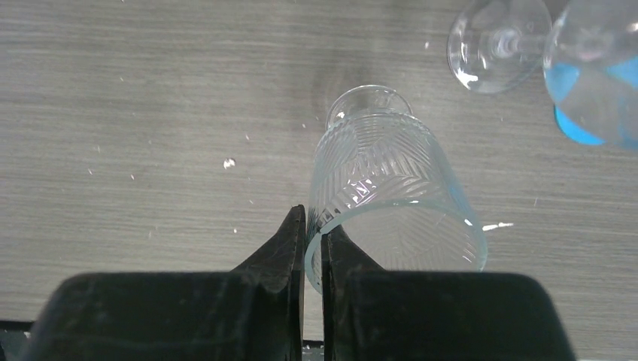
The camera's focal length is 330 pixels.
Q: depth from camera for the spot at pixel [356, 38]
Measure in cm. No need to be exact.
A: The estimated depth of the spot at pixel [356, 38] from the camera is 22 cm.
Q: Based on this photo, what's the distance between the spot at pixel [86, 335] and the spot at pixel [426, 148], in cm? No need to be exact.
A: Straight-line distance, the spot at pixel [86, 335] to the spot at pixel [426, 148]: 13 cm.
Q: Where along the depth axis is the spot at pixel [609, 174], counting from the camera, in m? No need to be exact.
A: From the viewpoint of this photo, the spot at pixel [609, 174] is 0.26 m away.
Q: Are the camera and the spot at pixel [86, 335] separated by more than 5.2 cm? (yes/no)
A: No
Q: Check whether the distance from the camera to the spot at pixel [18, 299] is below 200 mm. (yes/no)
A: No
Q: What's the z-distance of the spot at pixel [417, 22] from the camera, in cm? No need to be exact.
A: Along the camera's viewing axis, the spot at pixel [417, 22] is 22 cm out.
